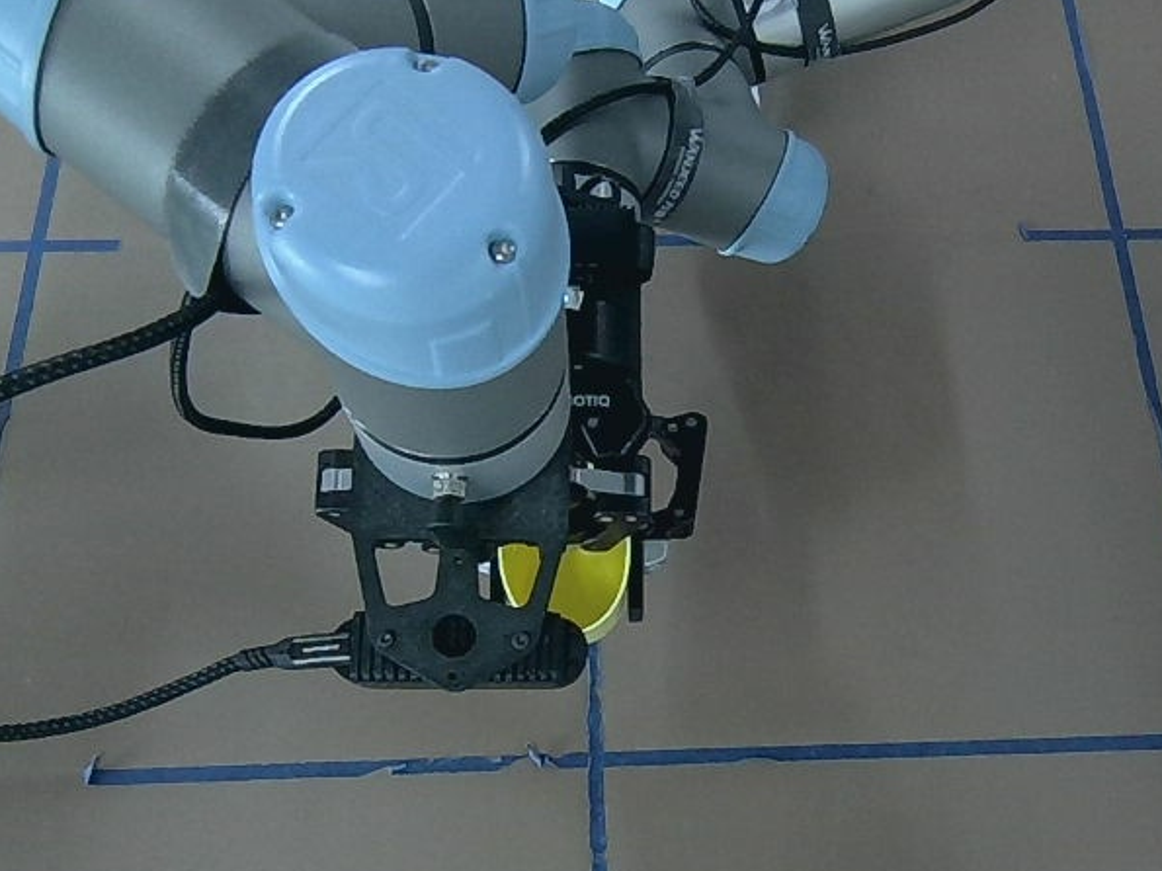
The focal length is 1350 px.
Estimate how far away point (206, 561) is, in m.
0.88
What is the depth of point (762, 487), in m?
0.92
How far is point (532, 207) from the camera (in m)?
0.33
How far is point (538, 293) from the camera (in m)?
0.35
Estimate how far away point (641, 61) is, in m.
0.73
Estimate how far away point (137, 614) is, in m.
0.86
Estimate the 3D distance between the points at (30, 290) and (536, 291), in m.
0.75
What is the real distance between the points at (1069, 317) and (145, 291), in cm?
66.8
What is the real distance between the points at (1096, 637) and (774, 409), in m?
0.27
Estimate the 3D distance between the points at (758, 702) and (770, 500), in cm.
14.4
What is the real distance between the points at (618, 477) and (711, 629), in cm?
33.0
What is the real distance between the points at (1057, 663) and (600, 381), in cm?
37.7
